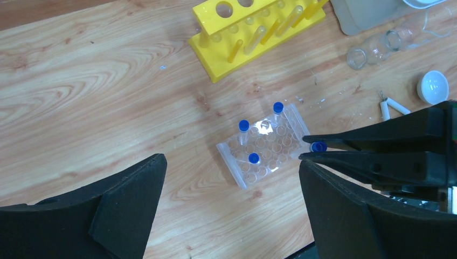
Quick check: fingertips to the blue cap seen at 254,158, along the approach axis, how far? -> roughly 0.081 m
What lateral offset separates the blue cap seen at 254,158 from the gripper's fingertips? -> right: 0.027 m
